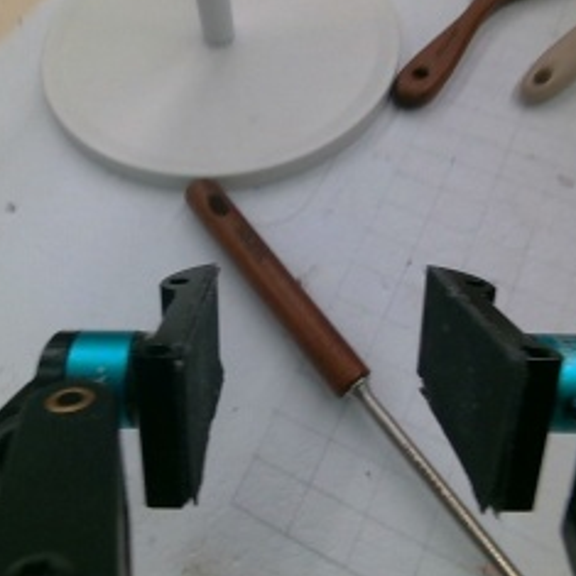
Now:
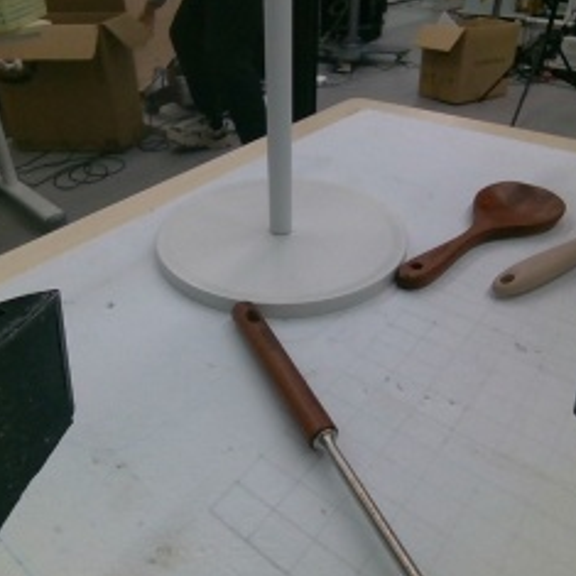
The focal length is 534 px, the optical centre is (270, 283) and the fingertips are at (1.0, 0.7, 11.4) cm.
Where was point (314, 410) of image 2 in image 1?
[339, 349]
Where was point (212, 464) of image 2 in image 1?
[218, 437]
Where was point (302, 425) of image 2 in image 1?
[324, 369]
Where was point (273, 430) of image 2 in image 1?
[282, 369]
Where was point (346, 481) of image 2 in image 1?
[390, 436]
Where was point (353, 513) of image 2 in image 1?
[403, 470]
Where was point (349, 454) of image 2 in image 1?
[384, 391]
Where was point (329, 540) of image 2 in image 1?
[383, 512]
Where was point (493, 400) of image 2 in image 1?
[543, 271]
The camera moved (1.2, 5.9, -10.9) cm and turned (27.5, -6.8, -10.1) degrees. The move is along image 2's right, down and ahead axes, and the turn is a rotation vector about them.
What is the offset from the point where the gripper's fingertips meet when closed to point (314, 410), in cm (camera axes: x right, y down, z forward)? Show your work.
Same point in image 1: (339, 349)
Lens distortion: small
Without the rotation = (339, 349) rotated by (-27.5, 6.8, 10.1) degrees = (385, 677)
Shift in y = 677 - 410 = 267 px
Pixels from centre = 677 - 283 = 394 px
Depth = (focal length × move down - pixels from centre × move ahead) / shift = (534 × 5.9 - 394 × (-10.9)) / 267 = (3150.6 - (-4294.6)) / 267 = 7445.2 / 267 = 27.9 cm
Right of the camera = (x - centre x) × depth / focal length = (314 - 270) × 27.9 / 534 = 2.3 cm
Down from the camera = (y - centre y) × depth / focal length = (410 - 283) × 27.9 / 534 = 6.6 cm
From the fingertips = (right, down, depth) - fingertips = (2.3, 6.6, 27.9) - (1.0, 0.7, 11.4) = (1.3, 5.9, 16.5) cm
Between the fingers? no
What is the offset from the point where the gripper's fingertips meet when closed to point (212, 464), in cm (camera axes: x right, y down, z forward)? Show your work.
Same point in image 1: (218, 437)
Lens distortion: small
Without the rotation = (218, 437) rotated by (-27.5, 6.8, 10.1) degrees = (214, 775)
Shift in y = 775 - 464 = 311 px
Pixels from centre = 775 - 283 = 492 px
Depth = (focal length × move down - pixels from centre × move ahead) / shift = (534 × 5.9 - 492 × (-10.9)) / 311 = (3150.6 - (-5362.8)) / 311 = 8513.4 / 311 = 27.4 cm
Right of the camera = (x - centre x) × depth / focal length = (212 - 270) × 27.4 / 534 = -3.0 cm
Down from the camera = (y - centre y) × depth / focal length = (464 - 283) × 27.4 / 534 = 9.3 cm
From the fingertips = (right, down, depth) - fingertips = (-3.0, 9.3, 27.4) - (1.0, 0.7, 11.4) = (-4.0, 8.6, 16.0) cm
Between the fingers? no
